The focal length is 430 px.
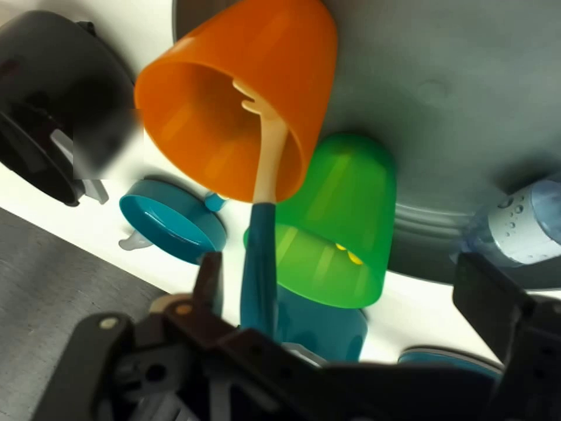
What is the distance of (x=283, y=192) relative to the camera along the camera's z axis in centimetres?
18.5

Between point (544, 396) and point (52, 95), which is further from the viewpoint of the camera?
point (52, 95)

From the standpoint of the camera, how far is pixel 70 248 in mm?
1100

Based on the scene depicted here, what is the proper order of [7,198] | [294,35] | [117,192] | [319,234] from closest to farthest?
[294,35] → [319,234] → [117,192] → [7,198]

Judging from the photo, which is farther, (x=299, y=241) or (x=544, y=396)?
(x=299, y=241)

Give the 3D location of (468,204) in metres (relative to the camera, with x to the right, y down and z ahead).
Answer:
(0.111, -0.003, 0.262)

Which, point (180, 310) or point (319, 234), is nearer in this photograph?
point (180, 310)

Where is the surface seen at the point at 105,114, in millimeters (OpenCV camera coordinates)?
(-116, -63, 277)

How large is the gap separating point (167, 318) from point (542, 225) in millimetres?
179

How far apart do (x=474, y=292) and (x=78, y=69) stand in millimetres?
248

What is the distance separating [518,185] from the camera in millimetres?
235

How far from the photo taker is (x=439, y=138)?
0.232m

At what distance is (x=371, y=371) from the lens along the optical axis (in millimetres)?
96

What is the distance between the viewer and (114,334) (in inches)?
3.97

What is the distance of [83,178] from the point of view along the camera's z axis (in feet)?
0.874

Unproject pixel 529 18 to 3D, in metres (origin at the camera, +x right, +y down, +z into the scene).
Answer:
(0.095, -0.074, 0.171)

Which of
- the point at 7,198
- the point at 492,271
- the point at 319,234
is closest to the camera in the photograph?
the point at 492,271

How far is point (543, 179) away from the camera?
8.73 inches

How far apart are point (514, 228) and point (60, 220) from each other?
616 mm

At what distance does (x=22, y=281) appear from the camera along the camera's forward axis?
1026 mm

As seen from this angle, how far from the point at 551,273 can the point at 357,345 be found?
229 millimetres

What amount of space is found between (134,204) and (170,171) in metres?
0.099

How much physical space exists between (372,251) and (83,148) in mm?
183
